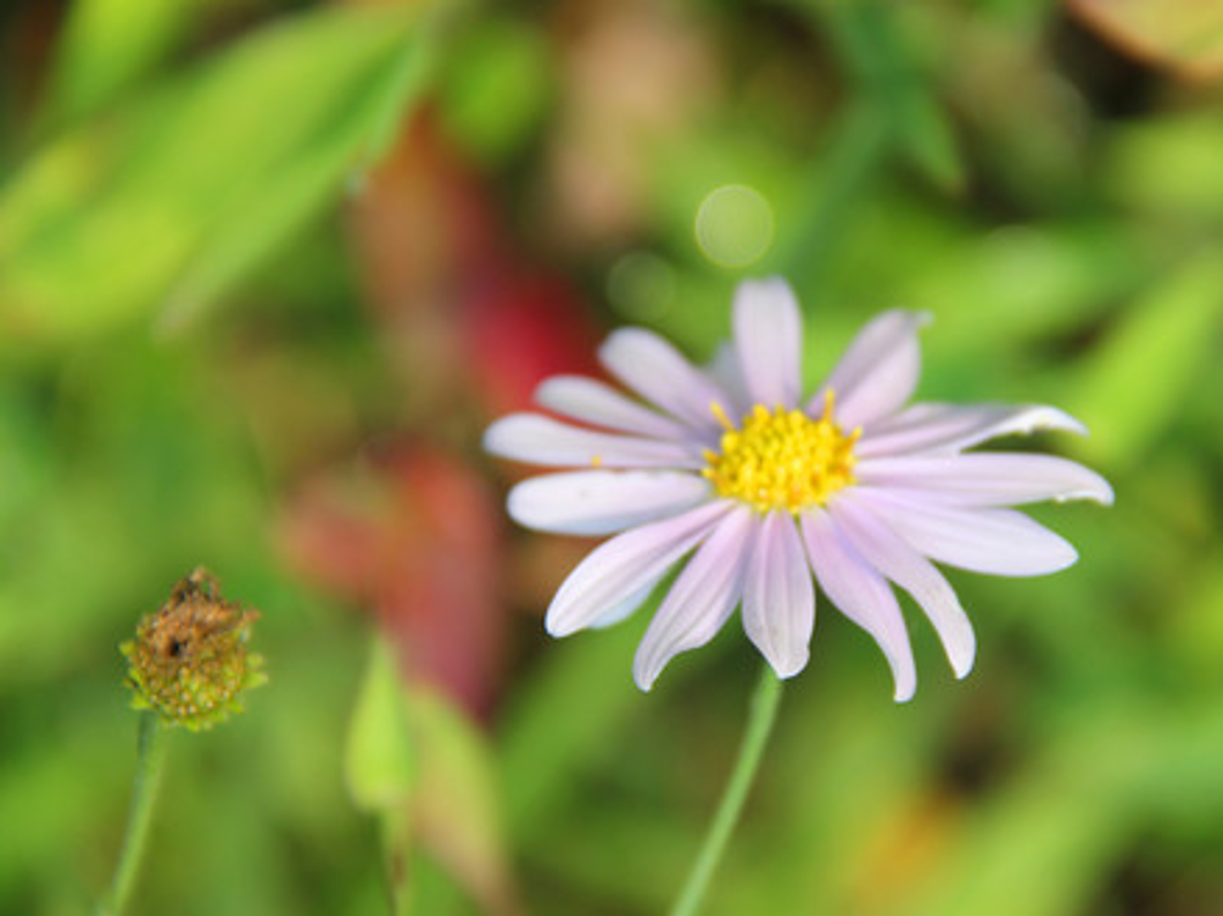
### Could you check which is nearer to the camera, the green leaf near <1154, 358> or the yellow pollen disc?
yellow pollen disc

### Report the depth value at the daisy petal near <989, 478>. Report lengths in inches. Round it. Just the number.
5

